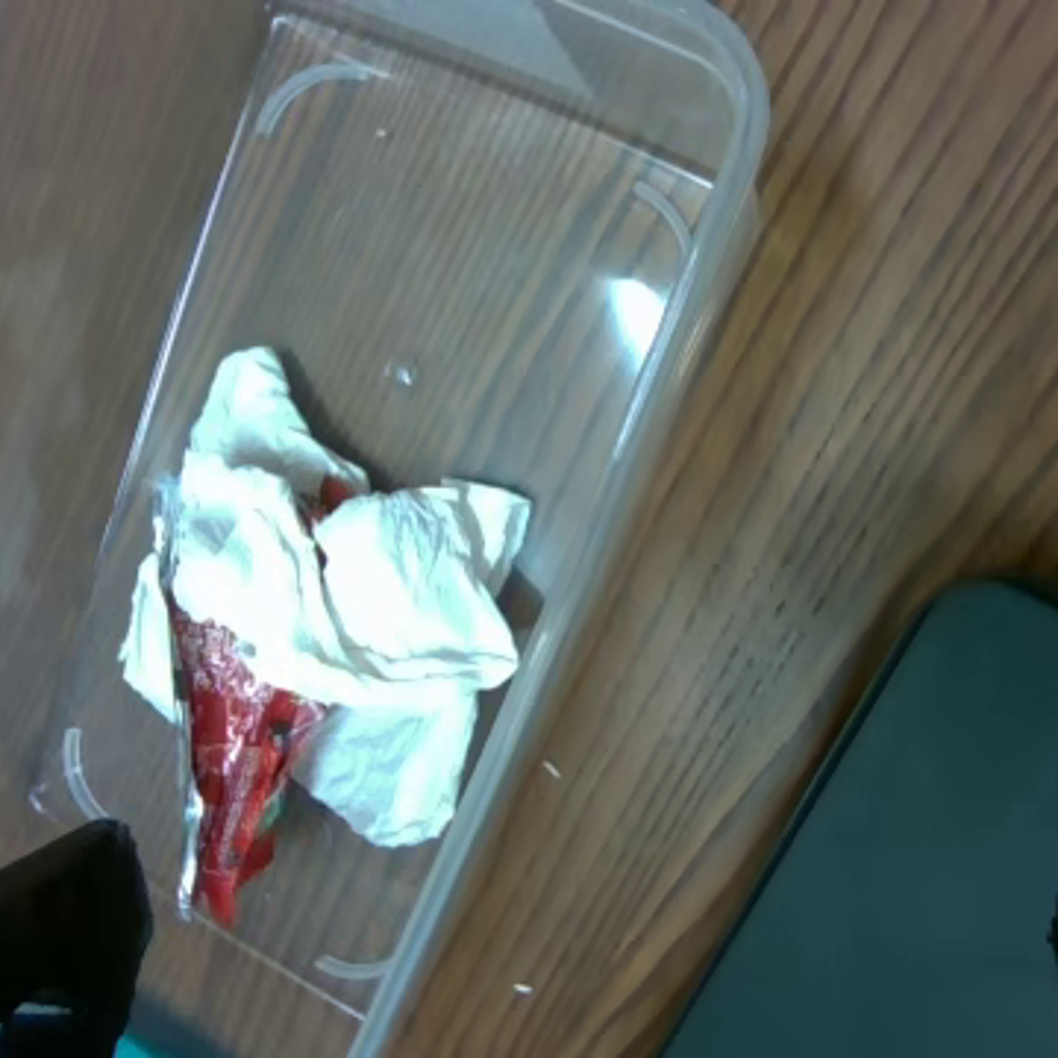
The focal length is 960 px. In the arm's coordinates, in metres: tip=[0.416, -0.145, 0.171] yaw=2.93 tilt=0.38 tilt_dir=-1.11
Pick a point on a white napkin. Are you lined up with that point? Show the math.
White napkin: at (374, 633)
Going straight down, the gripper lands at: (757, 570)
Gap right in the image ≈ -0.100 m
Gap up in the image ≈ -0.016 m
Image right, in the arm's axes = (cos(yaw), sin(yaw)) = (cos(2.93), sin(2.93)) = (-0.978, 0.210)
Image up, in the arm's axes = (-sin(yaw), cos(yaw)) = (-0.210, -0.978)
Move = gap right × image right + gap up × image up = -0.100 × (-0.978, 0.210) + (-0.016) × (-0.210, -0.978) = (0.101, -0.005) m
New position = tip + move = (0.416, -0.145) + (0.101, -0.005) = (0.517, -0.150) m
Length of the move = √(0.101² + (-0.005)²) = 0.101 m
Lined up (within 0.02 m)? 0.101 ≥ 0.02, so no
